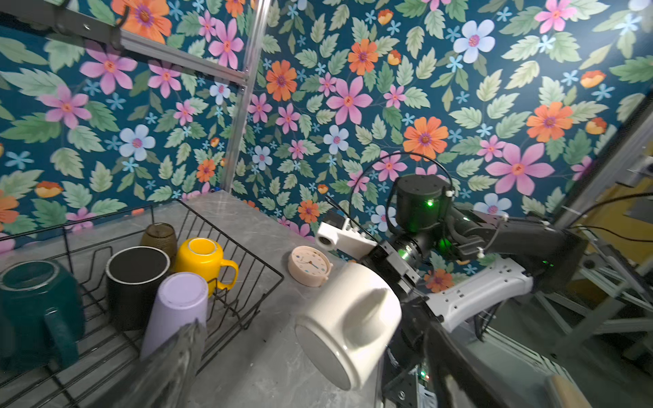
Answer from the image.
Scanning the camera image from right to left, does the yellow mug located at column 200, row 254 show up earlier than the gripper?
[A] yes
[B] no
B
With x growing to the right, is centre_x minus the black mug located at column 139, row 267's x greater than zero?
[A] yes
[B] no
A
